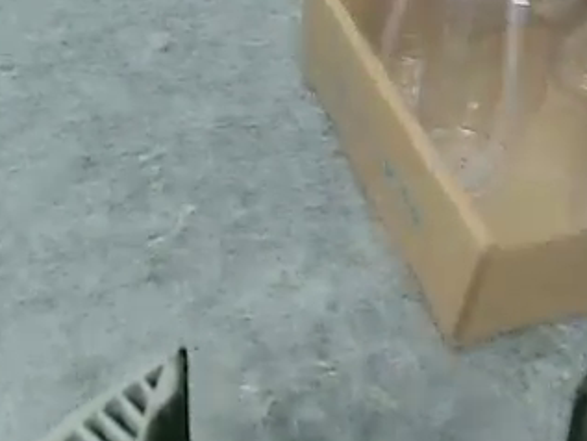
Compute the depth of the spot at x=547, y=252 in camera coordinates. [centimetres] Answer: 23.2 centimeters
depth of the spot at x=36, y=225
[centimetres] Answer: 26.6 centimeters
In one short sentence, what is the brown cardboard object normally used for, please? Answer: It is normally used for holding, storing or carrying things.
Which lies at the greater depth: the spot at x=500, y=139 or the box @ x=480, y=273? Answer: The spot at x=500, y=139
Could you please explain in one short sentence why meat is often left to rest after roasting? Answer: Resting helps the meat keep its juices when it is cut.
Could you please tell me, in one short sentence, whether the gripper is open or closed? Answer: The gripper is open.
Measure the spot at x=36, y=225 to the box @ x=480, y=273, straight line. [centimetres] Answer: 13.9 centimeters
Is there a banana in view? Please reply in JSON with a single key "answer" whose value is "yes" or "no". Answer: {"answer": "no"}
